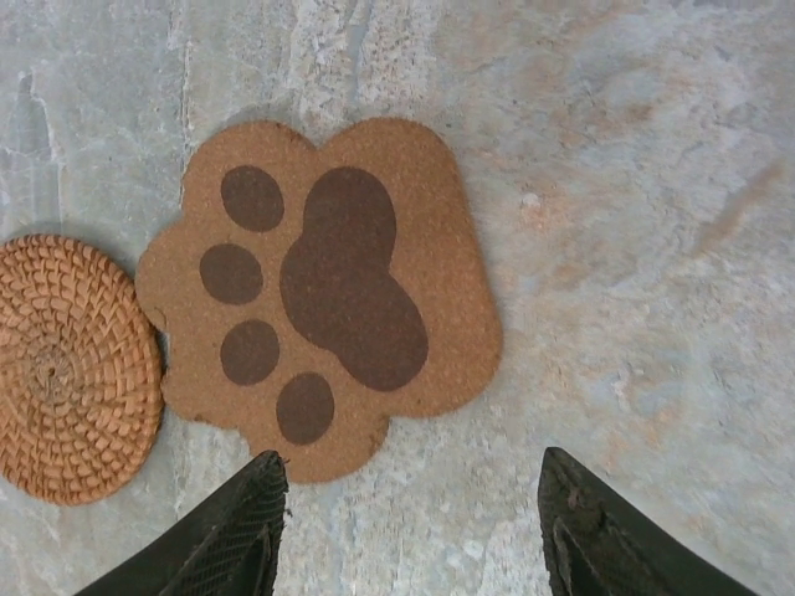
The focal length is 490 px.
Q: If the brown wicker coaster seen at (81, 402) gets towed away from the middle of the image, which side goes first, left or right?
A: left
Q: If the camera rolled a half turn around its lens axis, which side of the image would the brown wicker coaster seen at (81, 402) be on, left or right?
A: right
